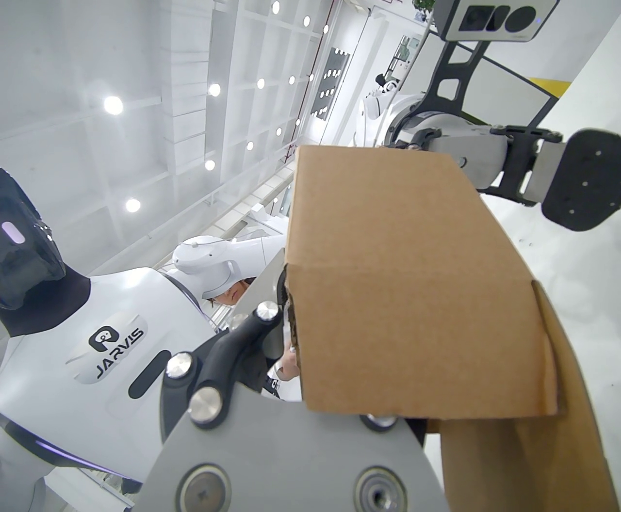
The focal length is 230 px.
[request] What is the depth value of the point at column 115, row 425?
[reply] 25.5 cm
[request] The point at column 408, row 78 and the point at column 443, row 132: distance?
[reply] 132.6 cm
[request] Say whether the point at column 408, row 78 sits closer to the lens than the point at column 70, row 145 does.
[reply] yes
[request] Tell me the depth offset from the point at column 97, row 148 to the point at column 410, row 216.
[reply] -307.2 cm
